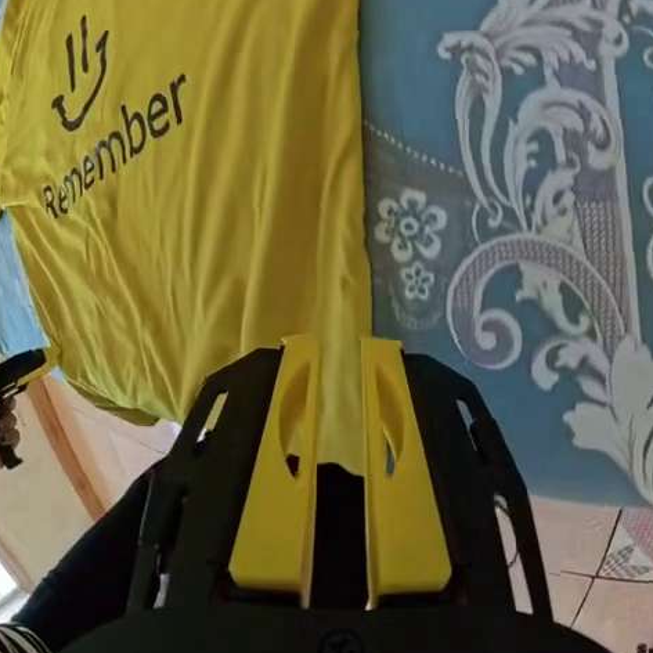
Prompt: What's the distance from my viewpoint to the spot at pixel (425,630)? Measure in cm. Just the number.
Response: 4.3

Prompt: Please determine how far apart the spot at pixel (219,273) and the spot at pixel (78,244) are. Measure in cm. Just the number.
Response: 23.7

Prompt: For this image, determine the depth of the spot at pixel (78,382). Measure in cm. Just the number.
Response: 48.6

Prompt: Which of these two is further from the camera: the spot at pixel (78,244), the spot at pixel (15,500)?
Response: spot at pixel (15,500)

